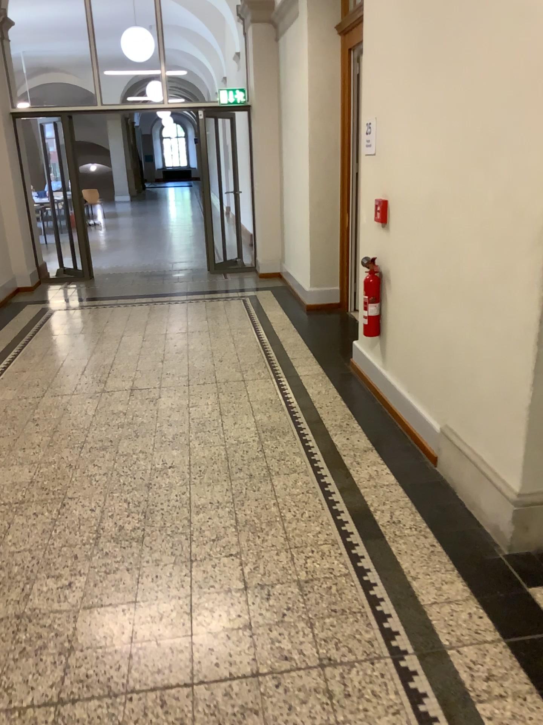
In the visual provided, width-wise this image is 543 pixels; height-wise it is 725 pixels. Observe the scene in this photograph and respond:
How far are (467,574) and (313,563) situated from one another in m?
0.57

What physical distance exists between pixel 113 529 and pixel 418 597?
131 centimetres

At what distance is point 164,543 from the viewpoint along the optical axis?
251 cm

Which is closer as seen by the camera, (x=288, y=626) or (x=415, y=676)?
(x=415, y=676)

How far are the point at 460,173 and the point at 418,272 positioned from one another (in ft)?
2.25

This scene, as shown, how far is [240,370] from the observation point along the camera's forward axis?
450 centimetres

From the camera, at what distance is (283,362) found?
15.3 feet

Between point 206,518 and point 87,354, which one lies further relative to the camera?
point 87,354

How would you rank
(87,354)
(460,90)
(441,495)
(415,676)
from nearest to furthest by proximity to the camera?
(415,676) < (460,90) < (441,495) < (87,354)

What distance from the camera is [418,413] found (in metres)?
3.32

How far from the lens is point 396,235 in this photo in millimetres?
3512

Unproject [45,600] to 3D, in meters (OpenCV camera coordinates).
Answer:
(-0.83, 0.90, 2.21)

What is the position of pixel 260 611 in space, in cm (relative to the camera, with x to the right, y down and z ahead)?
(-4, 91, 212)

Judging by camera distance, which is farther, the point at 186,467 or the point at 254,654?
the point at 186,467

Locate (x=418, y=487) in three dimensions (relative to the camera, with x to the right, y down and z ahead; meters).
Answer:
(0.71, 0.63, 2.86)

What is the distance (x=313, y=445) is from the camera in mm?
3359

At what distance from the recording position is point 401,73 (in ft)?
10.4

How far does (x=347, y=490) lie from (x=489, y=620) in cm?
96

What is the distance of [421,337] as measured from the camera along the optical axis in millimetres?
3217

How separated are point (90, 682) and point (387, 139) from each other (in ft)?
10.1

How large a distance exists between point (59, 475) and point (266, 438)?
1128 mm

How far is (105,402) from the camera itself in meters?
4.02

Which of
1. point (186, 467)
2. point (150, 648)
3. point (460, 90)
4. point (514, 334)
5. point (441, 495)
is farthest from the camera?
point (186, 467)
